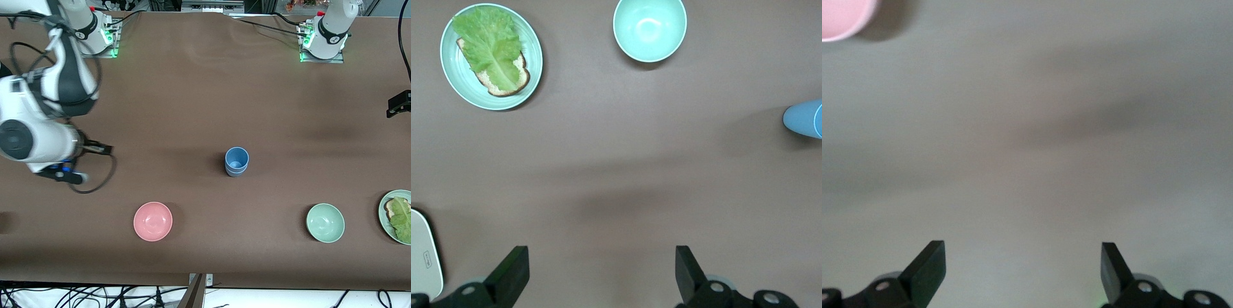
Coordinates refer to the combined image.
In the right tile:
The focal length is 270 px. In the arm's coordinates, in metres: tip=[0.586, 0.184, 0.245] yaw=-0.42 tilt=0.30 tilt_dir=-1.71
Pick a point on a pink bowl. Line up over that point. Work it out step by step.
Pink bowl: pixel (842, 9)
Going straight down, the gripper lands at: (1019, 126)
Error right in the image ≈ -0.193 m
Error up in the image ≈ 0.151 m
Image right, in the arm's axes = (cos(yaw), sin(yaw)) = (cos(-0.42), sin(-0.42)) = (0.913, -0.408)
Image up, in the arm's axes = (-sin(yaw), cos(yaw)) = (0.408, 0.913)
Move = error right × image right + error up × image up = -0.193 × (0.913, -0.408) + 0.151 × (0.408, 0.913) = (-0.115, 0.217) m
Goal = tip + move = (0.586, 0.184) + (-0.115, 0.217) = (0.471, 0.401) m
Length of the move = √((-0.115)² + 0.217²) = 0.246 m
Lined up already (within 0.02 m)? 0.246 ≥ 0.02, so no
